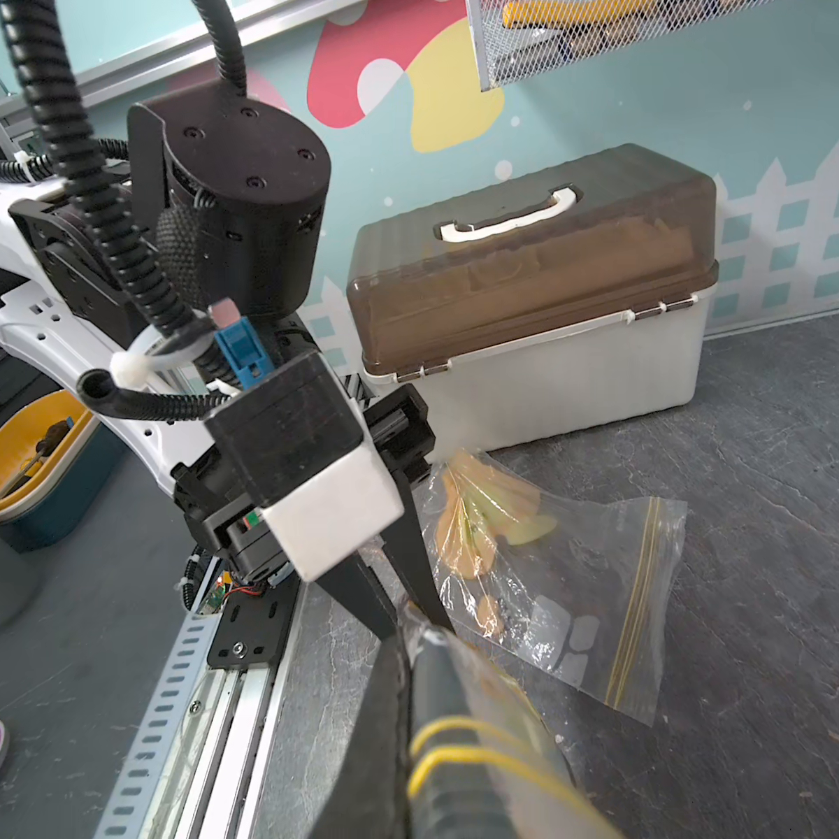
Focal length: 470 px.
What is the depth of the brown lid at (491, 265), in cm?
39.4
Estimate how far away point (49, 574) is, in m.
0.574
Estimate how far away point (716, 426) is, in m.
0.470
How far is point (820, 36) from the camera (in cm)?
47.1
